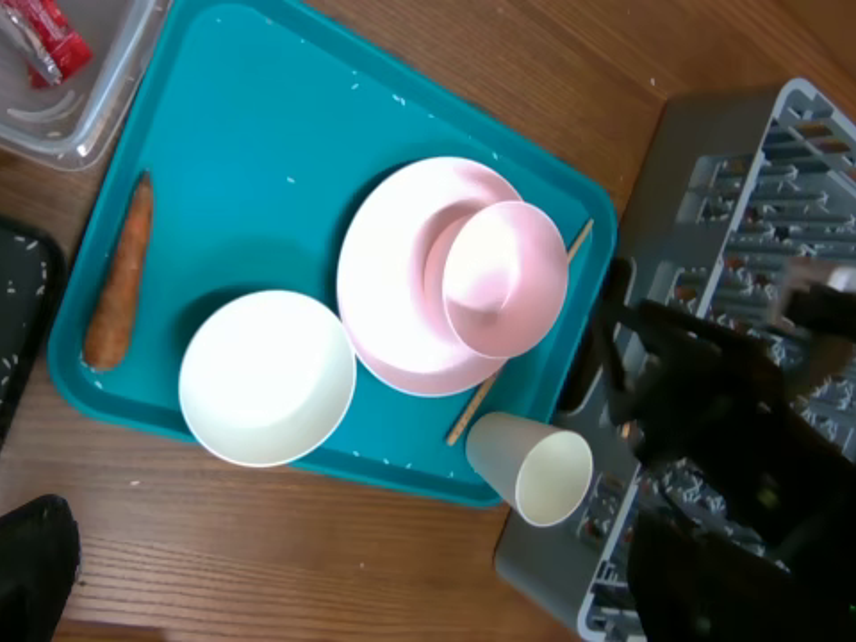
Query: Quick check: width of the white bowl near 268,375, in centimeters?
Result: 11.8 centimeters
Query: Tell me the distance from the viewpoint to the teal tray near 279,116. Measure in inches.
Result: 15.7 inches
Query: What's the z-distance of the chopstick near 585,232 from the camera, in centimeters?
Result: 52.4 centimeters
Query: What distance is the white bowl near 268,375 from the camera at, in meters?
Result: 0.407 meters
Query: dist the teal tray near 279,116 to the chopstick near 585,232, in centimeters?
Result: 29.6 centimeters
